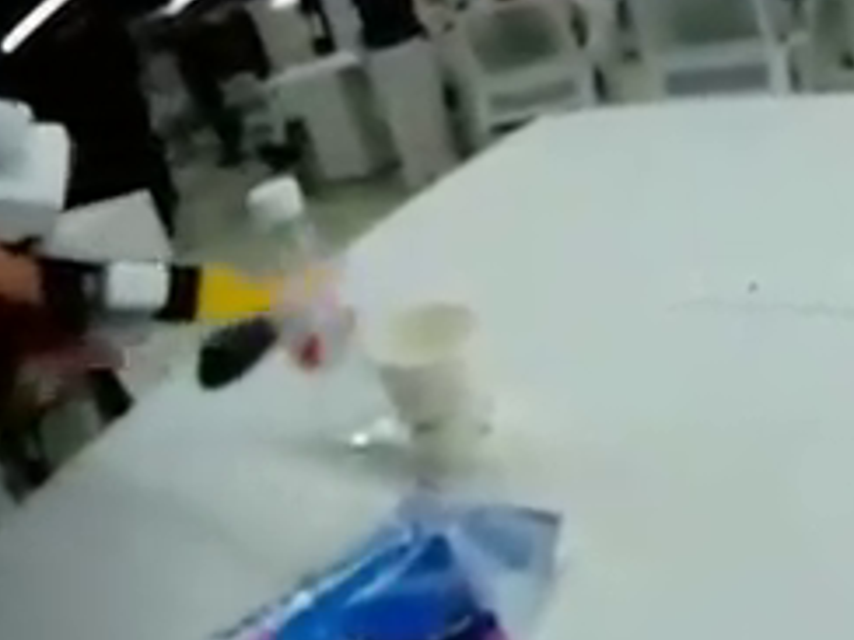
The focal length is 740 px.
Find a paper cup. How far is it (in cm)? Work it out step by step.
Position in the image: (421, 347)
Opposite edges: (416, 305), (443, 467)
Span in the image = √((443 − 416)² + (467 − 305)²) = 164 px
Physical span ≈ 9.7 cm
Distance from the camera = focal length × physical span / span in the image = 740 × 9.7 / 164 = 43.8 cm
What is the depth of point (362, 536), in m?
0.407
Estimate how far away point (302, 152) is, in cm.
416.4
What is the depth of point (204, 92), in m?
4.311
